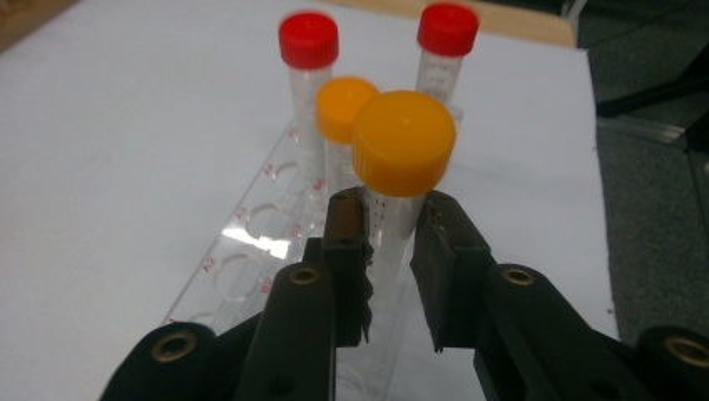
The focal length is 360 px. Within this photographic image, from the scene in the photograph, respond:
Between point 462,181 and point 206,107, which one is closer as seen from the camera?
point 462,181

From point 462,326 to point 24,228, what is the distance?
26.4cm

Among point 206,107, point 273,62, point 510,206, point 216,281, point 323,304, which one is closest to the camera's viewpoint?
point 323,304

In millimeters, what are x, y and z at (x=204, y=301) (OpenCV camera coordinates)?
(-54, 37, 132)

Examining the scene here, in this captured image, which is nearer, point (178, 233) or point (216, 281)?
point (216, 281)

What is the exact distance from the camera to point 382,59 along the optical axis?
31.9cm

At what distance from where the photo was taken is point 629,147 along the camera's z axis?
1119 millimetres

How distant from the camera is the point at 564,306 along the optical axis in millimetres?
62

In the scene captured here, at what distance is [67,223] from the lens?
22.1 cm

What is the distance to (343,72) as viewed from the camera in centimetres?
30.8

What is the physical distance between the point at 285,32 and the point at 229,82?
0.644 feet

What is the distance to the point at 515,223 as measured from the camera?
22.9 cm

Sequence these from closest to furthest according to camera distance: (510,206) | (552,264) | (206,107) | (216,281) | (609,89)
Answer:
(216,281)
(552,264)
(510,206)
(206,107)
(609,89)

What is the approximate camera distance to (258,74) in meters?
0.305

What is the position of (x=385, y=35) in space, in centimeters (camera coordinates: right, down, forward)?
(3.0, -15.4, 34.0)

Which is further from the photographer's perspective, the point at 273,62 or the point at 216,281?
the point at 273,62

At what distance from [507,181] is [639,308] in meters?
0.861

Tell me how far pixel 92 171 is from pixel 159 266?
0.310ft

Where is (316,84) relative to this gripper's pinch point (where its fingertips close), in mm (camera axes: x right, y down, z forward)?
(-22, -49, 21)

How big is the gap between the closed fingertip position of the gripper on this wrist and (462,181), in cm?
15.0

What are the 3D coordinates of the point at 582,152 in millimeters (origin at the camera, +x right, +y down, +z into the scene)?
(167, -34, 263)

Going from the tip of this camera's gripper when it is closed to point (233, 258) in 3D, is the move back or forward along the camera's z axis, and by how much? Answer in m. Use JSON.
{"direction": "forward", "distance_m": 0.028}

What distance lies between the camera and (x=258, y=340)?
0.182 feet

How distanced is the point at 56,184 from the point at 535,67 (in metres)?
0.380

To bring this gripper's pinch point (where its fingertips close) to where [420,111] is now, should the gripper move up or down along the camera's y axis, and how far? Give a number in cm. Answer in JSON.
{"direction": "up", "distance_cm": 2.1}

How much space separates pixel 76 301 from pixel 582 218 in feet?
0.991

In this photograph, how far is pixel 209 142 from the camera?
26.1 cm
